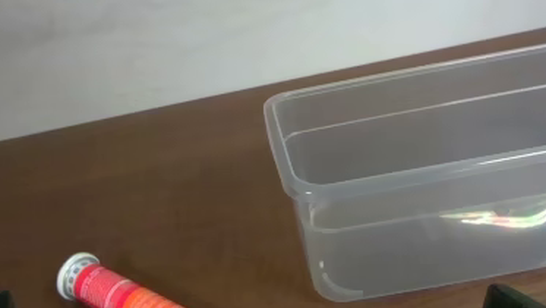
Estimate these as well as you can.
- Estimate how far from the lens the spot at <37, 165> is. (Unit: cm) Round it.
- Roughly 53 cm from the viewpoint.
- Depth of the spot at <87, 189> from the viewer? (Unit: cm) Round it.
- I'd estimate 47 cm.
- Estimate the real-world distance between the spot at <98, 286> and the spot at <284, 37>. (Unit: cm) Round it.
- I'd say 40 cm.
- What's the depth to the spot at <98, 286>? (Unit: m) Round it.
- 0.31 m.
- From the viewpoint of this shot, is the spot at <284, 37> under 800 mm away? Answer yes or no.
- Yes.
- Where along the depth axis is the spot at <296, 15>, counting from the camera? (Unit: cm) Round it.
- Looks like 60 cm.
